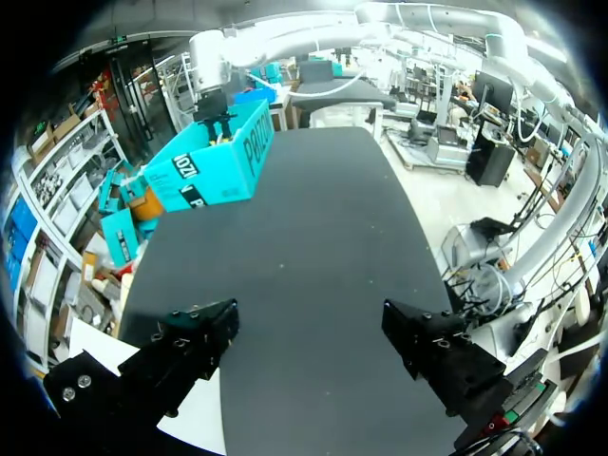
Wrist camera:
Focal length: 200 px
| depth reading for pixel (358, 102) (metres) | 1.084 |
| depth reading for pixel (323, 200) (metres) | 0.444 |
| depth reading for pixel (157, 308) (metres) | 0.303 |
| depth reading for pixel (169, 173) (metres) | 0.384 |
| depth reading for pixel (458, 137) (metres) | 1.441 |
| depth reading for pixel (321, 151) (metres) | 0.590 |
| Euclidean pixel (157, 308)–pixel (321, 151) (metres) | 0.610 |
